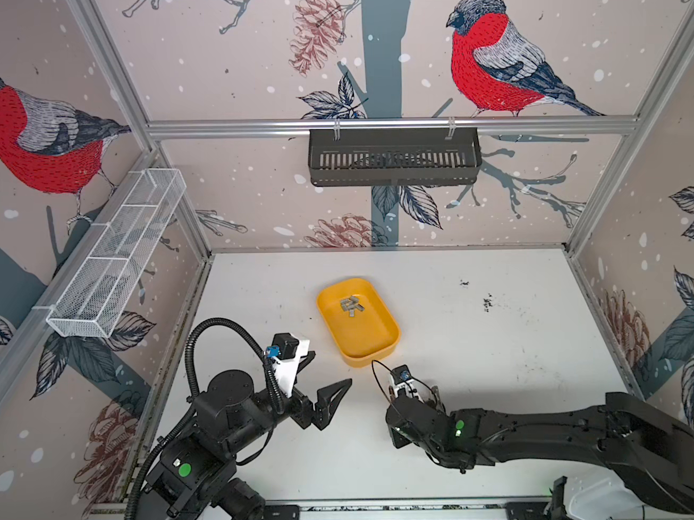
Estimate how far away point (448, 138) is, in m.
0.945
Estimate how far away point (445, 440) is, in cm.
63.2
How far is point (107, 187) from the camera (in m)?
0.862
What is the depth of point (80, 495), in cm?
75.1
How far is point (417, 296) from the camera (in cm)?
111.4
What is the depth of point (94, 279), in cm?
74.2
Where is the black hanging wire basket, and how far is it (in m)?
(452, 156), 0.952 m
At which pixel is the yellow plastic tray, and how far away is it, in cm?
(365, 333), 103.5 cm
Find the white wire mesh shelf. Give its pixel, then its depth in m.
(90, 304), 0.711 m
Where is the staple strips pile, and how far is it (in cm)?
(352, 303), 109.4 cm
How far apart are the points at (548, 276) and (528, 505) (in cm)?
65.1
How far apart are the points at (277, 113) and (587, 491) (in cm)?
97.9
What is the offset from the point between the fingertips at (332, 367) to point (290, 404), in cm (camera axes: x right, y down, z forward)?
-5.5, 3.6, -8.6
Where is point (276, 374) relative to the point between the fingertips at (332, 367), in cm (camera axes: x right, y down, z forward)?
-7.3, -1.4, -10.3
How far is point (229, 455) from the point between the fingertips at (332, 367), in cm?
21.7
